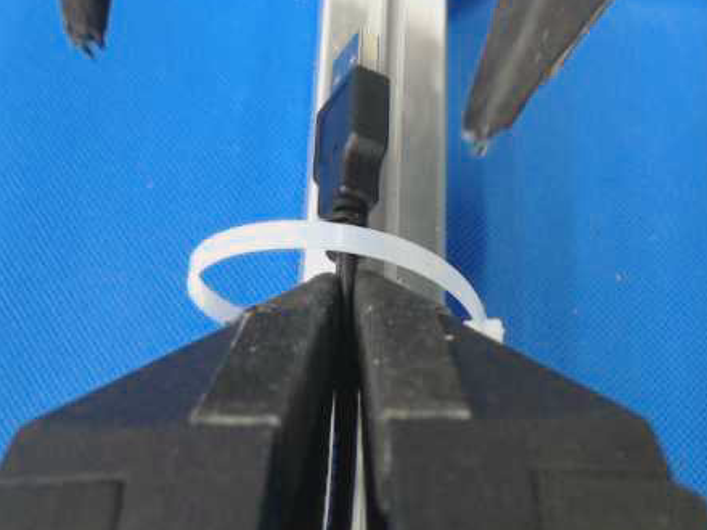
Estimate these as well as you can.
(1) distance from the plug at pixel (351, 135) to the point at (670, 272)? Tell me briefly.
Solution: Somewhere around 5.2 inches.
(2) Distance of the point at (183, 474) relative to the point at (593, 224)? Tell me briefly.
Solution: Roughly 7.3 inches.
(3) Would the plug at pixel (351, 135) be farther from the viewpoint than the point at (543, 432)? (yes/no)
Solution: yes
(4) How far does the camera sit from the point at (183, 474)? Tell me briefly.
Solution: That's 3.4 inches.
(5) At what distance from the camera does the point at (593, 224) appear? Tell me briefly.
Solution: Depth: 10.1 inches.
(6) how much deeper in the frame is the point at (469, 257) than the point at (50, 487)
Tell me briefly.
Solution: Something like 6.5 inches.
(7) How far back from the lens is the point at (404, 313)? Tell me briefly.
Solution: About 5.1 inches from the camera.
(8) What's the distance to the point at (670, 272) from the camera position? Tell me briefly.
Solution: I'd say 9.9 inches.
